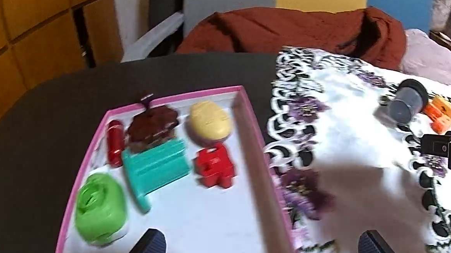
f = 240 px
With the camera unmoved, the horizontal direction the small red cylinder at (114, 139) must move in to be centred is right.
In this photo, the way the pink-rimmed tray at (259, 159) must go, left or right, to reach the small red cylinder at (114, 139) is left.
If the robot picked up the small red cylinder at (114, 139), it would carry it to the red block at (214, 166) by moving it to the right in the frame.
